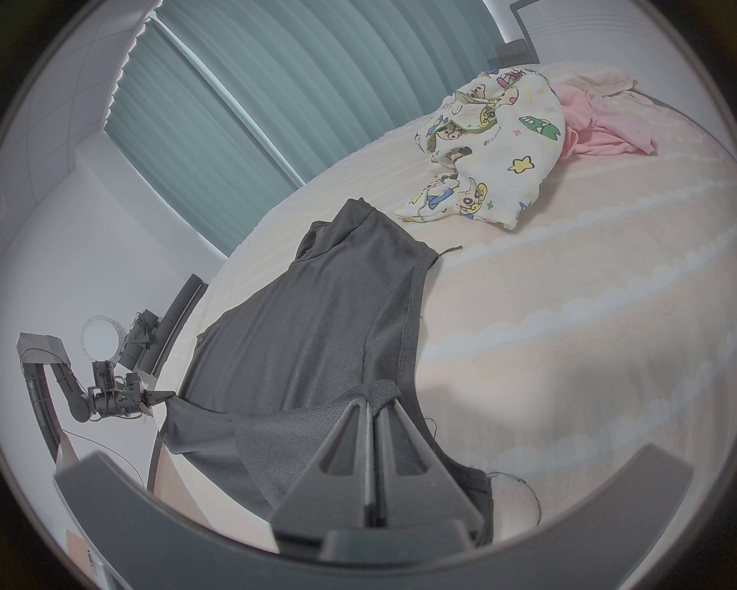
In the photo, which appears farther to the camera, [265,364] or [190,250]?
[190,250]

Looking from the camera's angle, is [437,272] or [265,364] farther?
[265,364]

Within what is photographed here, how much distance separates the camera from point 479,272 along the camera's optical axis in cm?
14.8

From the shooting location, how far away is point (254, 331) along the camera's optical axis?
290 mm

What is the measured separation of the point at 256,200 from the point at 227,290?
146.1cm

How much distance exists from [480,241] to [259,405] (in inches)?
11.07

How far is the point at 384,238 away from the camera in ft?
0.749

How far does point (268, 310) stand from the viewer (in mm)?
300

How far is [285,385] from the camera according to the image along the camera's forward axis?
0.184 m

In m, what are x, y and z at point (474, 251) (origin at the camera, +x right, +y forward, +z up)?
(0.095, 0.162, 0.039)

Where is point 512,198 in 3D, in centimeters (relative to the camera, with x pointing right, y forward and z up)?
(11.9, 13.2, 7.9)

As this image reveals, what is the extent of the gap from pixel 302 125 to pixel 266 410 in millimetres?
1670

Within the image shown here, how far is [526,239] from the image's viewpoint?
13.8 centimetres

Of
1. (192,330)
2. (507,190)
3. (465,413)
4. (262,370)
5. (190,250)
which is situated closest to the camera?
(465,413)

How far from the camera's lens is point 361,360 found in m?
0.155

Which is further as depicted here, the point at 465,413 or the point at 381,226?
the point at 381,226

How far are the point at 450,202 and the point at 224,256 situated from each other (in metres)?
2.835

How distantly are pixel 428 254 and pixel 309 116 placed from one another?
5.174ft

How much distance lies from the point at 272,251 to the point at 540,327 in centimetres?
59.3

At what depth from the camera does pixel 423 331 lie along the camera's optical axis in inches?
5.81

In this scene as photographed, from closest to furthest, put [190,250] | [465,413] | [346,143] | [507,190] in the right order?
[465,413], [507,190], [346,143], [190,250]

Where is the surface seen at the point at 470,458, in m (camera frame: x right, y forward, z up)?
(0.056, 0.083, -0.089)

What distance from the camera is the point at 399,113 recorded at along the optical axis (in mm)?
1026
